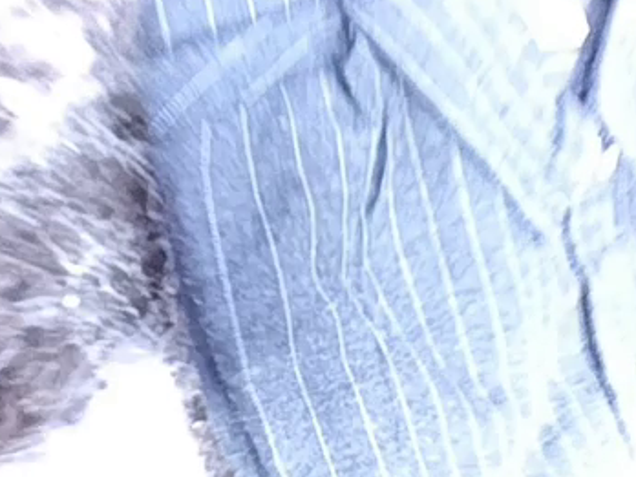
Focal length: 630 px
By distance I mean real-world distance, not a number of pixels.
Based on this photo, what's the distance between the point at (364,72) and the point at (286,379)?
approximately 0.079 m
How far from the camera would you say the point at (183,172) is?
approximately 0.133 m
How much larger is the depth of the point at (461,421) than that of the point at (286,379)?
approximately 0.025 m
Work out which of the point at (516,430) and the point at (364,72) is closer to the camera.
the point at (364,72)
